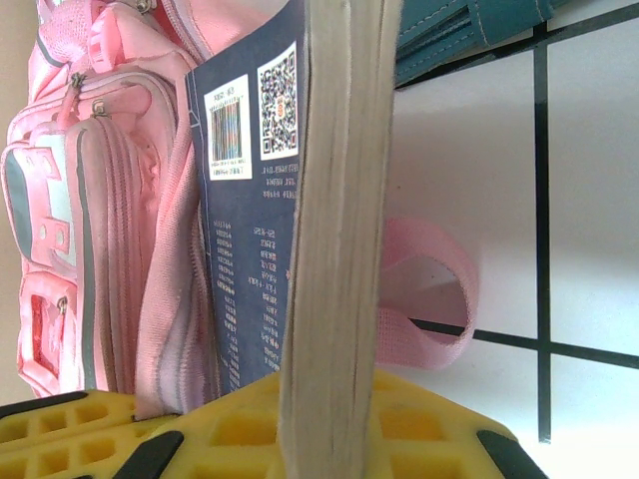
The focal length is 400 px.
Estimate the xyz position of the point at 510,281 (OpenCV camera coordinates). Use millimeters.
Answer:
(67, 13, 138)

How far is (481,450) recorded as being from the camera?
0.056 metres

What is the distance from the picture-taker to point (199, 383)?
0.497ft

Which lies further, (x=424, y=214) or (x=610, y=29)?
(x=424, y=214)

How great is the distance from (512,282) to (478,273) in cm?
1.2

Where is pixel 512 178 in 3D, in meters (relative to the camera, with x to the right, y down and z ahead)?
(0.066, -0.023, 0.134)

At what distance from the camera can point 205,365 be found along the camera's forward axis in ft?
0.504

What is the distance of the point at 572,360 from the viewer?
4.99 inches

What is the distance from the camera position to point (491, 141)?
0.138m

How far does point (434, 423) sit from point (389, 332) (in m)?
0.105

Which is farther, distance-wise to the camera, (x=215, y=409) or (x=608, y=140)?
(x=608, y=140)

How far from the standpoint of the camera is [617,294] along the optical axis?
0.117 metres

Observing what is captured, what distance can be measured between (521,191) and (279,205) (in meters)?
0.085

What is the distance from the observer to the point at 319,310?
0.187 feet

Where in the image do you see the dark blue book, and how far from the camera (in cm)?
[251,250], 12.0 cm

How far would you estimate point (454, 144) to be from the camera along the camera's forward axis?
0.147 metres

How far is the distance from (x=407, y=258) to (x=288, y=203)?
0.082 m

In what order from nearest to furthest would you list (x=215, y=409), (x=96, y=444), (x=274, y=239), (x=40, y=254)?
(x=215, y=409), (x=274, y=239), (x=96, y=444), (x=40, y=254)
